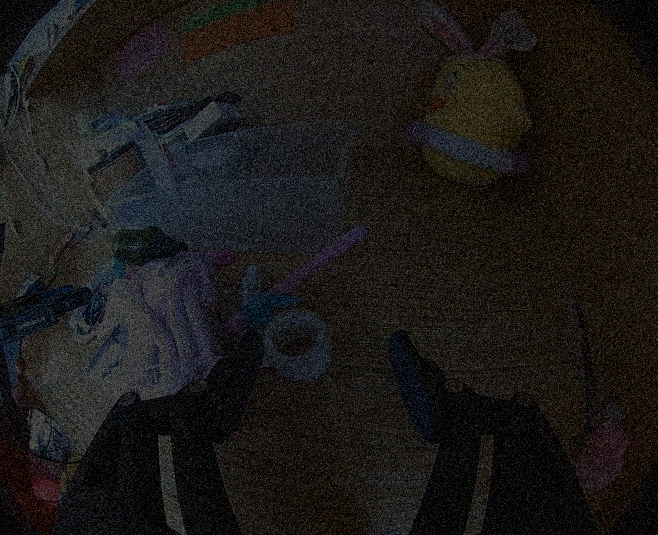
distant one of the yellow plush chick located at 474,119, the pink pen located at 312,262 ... the yellow plush chick
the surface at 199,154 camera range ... 31.8 cm
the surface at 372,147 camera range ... 38.0 cm
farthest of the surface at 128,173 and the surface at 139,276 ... the surface at 128,173
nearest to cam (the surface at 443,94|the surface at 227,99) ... the surface at 443,94
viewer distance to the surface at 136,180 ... 23.2 cm
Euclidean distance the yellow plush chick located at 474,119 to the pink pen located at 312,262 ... 22.2 cm
